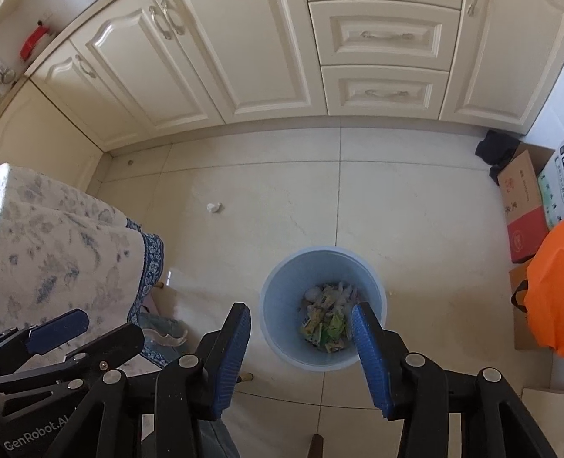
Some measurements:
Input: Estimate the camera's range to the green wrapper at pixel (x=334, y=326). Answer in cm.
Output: 64.8 cm.
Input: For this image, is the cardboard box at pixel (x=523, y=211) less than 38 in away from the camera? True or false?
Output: True.
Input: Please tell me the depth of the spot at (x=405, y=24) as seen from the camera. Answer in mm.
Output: 493 mm.
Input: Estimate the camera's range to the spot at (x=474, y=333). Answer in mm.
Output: 579 mm.
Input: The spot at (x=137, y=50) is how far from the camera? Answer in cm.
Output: 64.8 cm.
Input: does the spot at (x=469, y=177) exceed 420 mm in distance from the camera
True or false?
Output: True.
